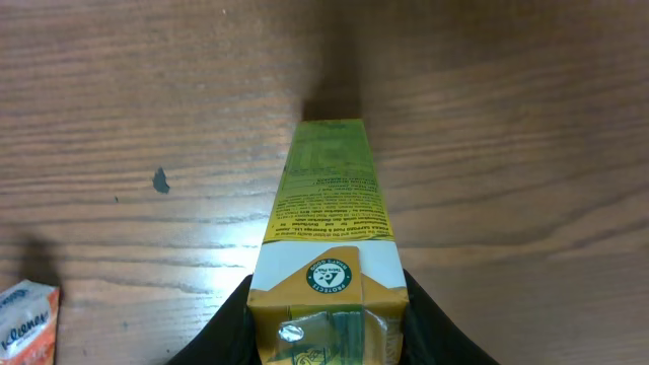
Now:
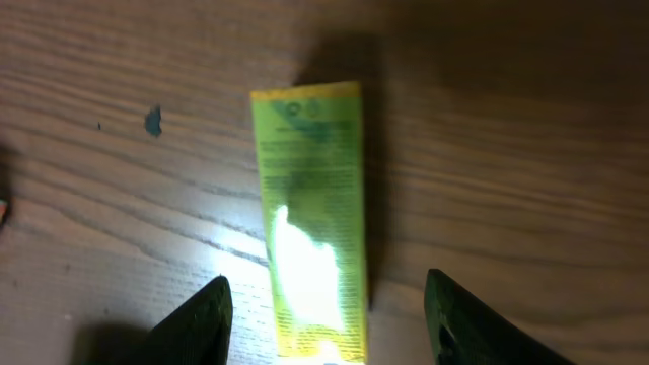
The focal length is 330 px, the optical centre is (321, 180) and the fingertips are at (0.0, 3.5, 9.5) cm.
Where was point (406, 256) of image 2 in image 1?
[399, 223]
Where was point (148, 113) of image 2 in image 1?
[154, 175]
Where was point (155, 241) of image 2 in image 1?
[191, 279]
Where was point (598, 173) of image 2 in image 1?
[523, 110]
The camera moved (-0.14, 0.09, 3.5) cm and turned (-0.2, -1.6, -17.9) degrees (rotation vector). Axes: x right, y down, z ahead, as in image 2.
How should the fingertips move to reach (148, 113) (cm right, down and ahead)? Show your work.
In image 1: (154, 175)
Lens distortion: small
With the camera's turn undone = (154, 175) rotated by (0.2, 1.6, 17.9) degrees = (175, 125)
Disparity in x = 175 - 148 = 27 px
Pixels from centre = 175 - 321 = -146 px
Depth = (focal length × move right - pixels from centre × move ahead) / disparity = (330 × (-0.14) - (-146) × 3.5) / 27 = (-46.2 - (-511)) / 27 = 464.8 / 27 = 17.2 cm
Right of the camera = (x - centre x) × depth / focal length = (148 - 321) × 17.2 / 330 = -9.0 cm
Down from the camera = (y - centre y) × depth / focal length = (113 - 180) × 17.2 / 330 = -3.5 cm
From the fingertips = (right, down, depth) - fingertips = (-9.0, -3.5, 17.2) - (0.0, 3.5, 9.5) = (-9.0, -7.0, 7.7) cm
Between the fingers? no
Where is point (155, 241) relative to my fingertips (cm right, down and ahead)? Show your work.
In image 1: (191, 279)
Lens distortion: small
With the camera's turn undone = (191, 279) rotated by (0.2, 1.6, 17.9) degrees = (178, 234)
Disparity in x = 178 - 155 = 23 px
Pixels from centre = 178 - 321 = -143 px
Depth = (focal length × move right - pixels from centre × move ahead) / disparity = (330 × (-0.14) - (-143) × 3.5) / 23 = (-46.2 - (-500.5)) / 23 = 454.3 / 23 = 19.8 cm
Right of the camera = (x - centre x) × depth / focal length = (155 - 321) × 19.8 / 330 = -10.0 cm
Down from the camera = (y - centre y) × depth / focal length = (241 - 180) × 19.8 / 330 = 3.7 cm
From the fingertips = (right, down, depth) - fingertips = (-10.0, 3.7, 19.8) - (0.0, 3.5, 9.5) = (-10.0, 0.2, 10.3) cm
Between the fingers? no
